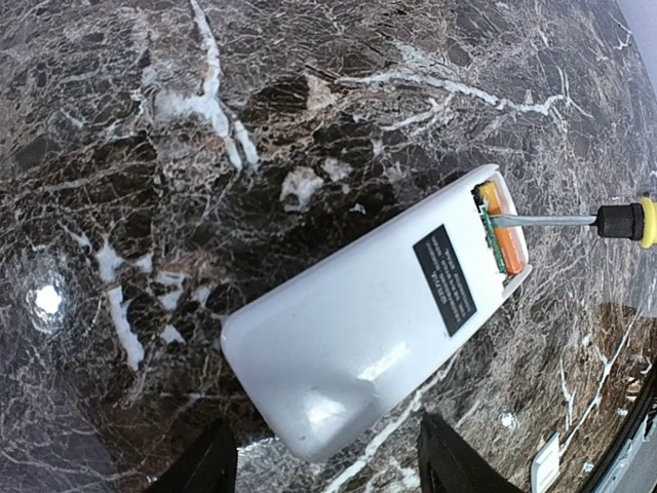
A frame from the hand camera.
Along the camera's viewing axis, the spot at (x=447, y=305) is 117 mm out.
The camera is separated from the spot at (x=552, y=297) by 173 mm.
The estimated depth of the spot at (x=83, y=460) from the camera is 85 mm.
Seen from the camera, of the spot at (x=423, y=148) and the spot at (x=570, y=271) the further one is the spot at (x=570, y=271).
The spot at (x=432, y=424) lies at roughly 80 mm from the camera.
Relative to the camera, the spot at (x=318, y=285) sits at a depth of 99 mm.
